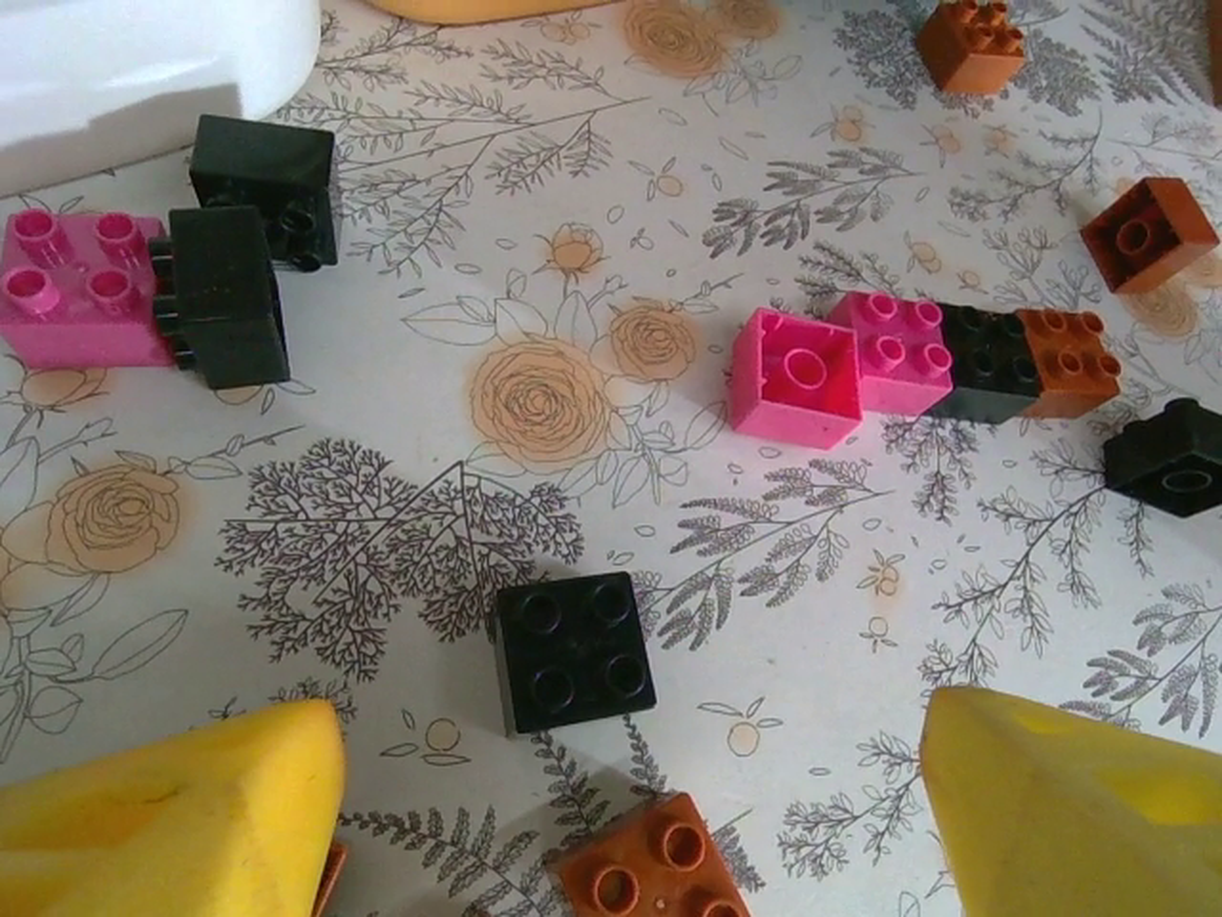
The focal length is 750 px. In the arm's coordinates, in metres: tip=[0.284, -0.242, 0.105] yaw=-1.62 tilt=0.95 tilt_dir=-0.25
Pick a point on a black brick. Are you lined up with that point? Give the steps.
Black brick: at (573, 650)
Spot straight below the gripper: (531, 778)
Error right in the image: about 0.006 m
Error up in the image: about 0.024 m
Image right, in the arm's axes = (cos(yaw), sin(yaw)) = (cos(-1.62), sin(-1.62)) = (-0.049, -0.999)
Image up, in the arm's axes = (-sin(yaw), cos(yaw)) = (0.999, -0.049)
Move = error right * image right + error up * image up = 0.006 * (-0.049, -0.999) + 0.024 * (0.999, -0.049) = (0.024, -0.007) m
Target = tip + move = (0.284, -0.242) + (0.024, -0.007) = (0.308, -0.249) m
Length of the move = sqrt(0.024^2 + (-0.007)^2) = 0.025 m
Lined up (within 0.02 m)? 0.025 >= 0.02, so no
